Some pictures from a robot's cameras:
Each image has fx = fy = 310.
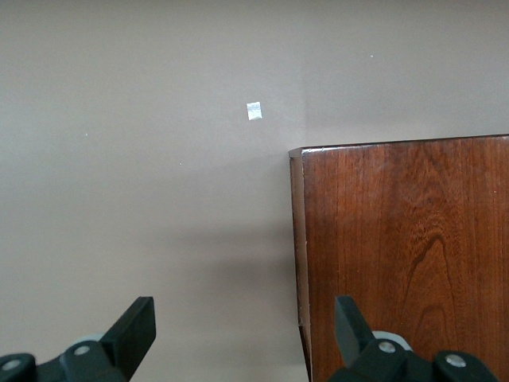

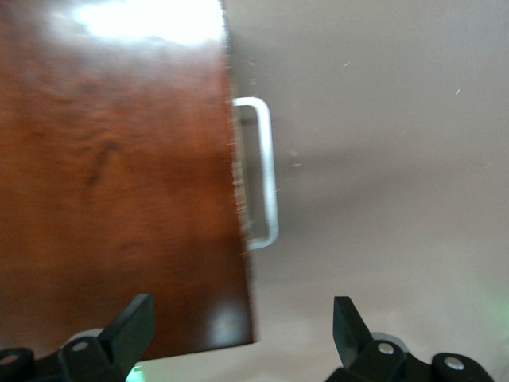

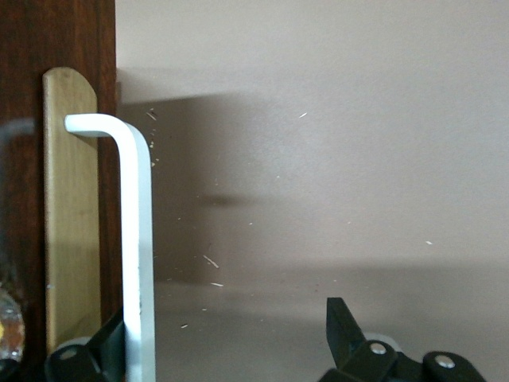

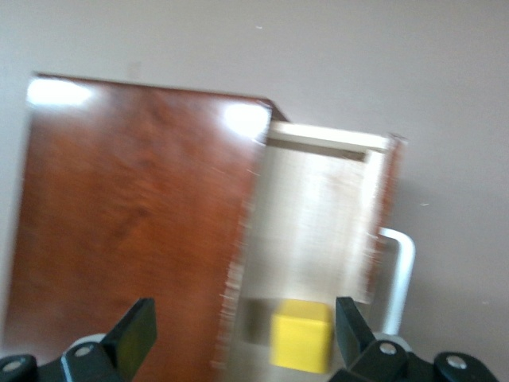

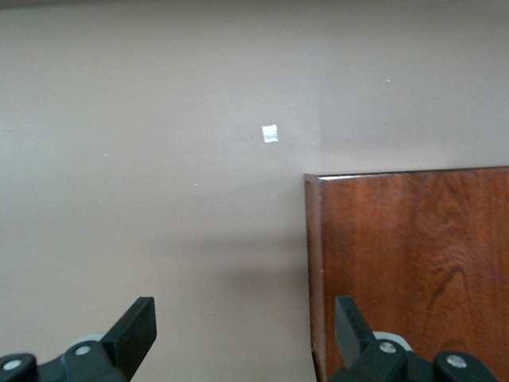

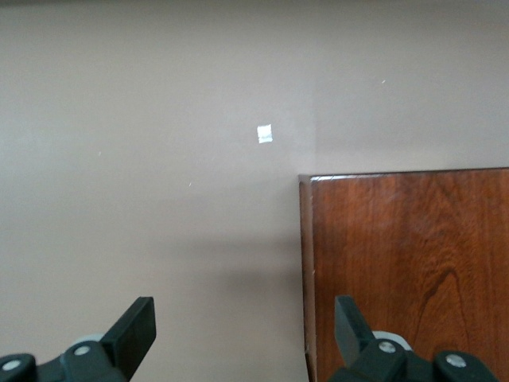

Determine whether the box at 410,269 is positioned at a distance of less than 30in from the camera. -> yes
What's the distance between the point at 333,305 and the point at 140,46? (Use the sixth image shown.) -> 21.2in
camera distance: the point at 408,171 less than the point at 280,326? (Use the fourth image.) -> no
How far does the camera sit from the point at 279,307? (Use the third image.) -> 10.4in
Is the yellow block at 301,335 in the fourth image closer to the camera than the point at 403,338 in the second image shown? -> yes
